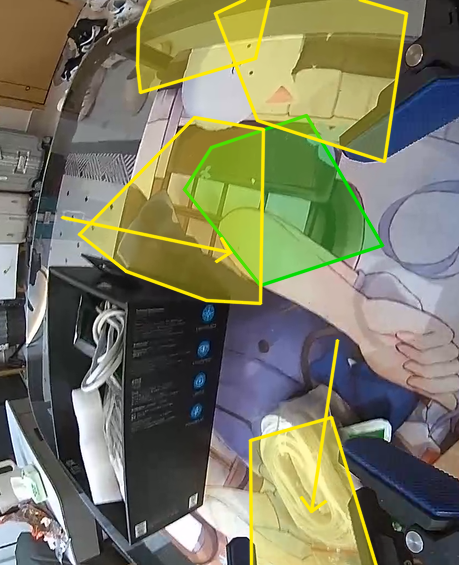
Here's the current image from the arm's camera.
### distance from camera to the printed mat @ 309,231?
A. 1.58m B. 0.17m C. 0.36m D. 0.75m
B

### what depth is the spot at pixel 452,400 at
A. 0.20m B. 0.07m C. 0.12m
C

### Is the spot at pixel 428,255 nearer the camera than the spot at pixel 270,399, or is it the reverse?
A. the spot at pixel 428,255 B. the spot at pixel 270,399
A

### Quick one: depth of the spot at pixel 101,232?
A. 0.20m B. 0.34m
B

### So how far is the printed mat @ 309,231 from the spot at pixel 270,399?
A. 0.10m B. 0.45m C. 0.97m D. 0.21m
A

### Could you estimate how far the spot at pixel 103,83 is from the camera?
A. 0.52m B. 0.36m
B

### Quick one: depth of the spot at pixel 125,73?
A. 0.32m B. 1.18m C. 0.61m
A

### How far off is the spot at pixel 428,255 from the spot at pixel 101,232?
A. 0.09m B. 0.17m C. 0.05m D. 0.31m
D

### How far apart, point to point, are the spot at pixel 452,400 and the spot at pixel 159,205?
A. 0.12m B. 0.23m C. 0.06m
B

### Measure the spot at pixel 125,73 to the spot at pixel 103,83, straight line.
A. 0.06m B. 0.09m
A

